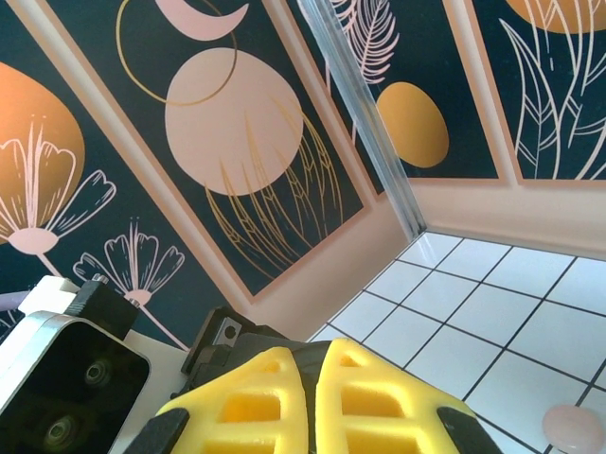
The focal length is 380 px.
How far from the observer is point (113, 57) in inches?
21.90

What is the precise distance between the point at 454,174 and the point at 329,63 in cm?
32.4

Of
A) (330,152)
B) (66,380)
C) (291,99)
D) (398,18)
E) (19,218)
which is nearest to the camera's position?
(66,380)

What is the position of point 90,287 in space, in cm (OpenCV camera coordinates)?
(-7.7, 2.0, 13.4)

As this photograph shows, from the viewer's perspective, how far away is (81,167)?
55.7 centimetres

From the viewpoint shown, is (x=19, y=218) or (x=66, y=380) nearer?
(x=66, y=380)

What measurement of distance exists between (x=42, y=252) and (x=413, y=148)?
670mm

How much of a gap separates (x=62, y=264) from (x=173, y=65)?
356 millimetres

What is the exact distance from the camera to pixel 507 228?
0.680 m

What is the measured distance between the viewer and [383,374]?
74mm

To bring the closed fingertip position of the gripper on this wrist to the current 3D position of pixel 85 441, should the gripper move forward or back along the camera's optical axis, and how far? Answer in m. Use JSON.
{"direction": "forward", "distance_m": 0.024}

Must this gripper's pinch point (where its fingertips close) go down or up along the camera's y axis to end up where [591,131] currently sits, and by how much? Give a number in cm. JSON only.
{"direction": "up", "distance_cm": 16.2}

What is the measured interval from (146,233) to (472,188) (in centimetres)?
58.6

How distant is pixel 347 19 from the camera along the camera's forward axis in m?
0.675

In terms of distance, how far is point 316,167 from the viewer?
2.469 ft

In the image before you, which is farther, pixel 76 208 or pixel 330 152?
pixel 330 152

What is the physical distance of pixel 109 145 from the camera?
57.0cm

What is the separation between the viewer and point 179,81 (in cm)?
60.7

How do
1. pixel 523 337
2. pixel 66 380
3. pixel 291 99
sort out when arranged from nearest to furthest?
pixel 66 380 < pixel 523 337 < pixel 291 99

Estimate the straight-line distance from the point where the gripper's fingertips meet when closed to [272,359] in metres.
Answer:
0.015

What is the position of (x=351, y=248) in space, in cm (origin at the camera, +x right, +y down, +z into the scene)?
(10.7, 3.8, 81.8)

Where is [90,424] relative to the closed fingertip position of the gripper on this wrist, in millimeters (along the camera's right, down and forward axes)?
(-70, 27, 25)

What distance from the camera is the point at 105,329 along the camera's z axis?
13.3 cm

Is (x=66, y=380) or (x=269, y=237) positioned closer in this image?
(x=66, y=380)

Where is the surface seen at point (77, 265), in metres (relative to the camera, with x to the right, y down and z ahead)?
(-0.347, 0.053, 0.571)

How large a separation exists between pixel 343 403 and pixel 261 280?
0.666 metres

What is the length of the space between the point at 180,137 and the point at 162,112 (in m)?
0.048
